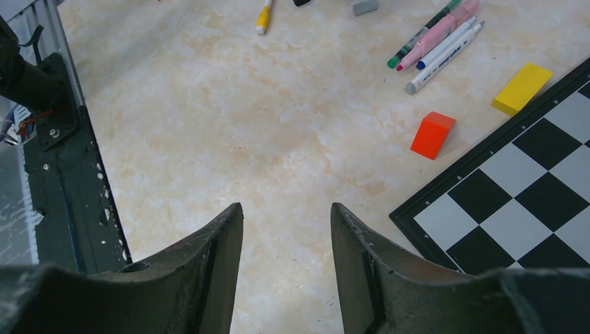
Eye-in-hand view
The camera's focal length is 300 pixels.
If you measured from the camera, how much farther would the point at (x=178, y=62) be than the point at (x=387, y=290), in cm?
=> 38.1
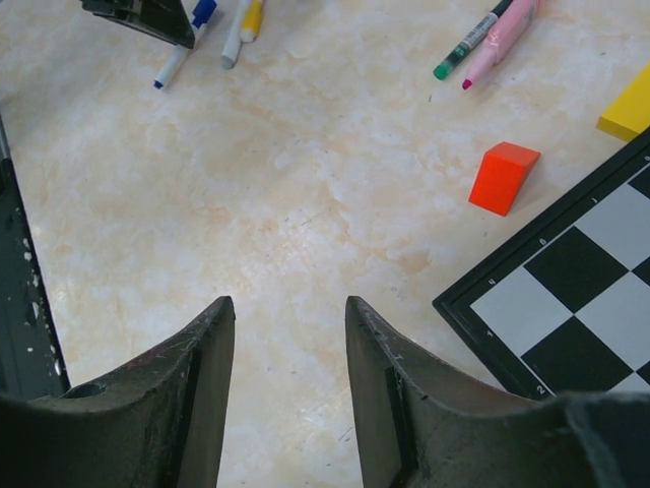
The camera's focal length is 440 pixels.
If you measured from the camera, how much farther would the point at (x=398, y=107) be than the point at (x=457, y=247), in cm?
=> 4.9
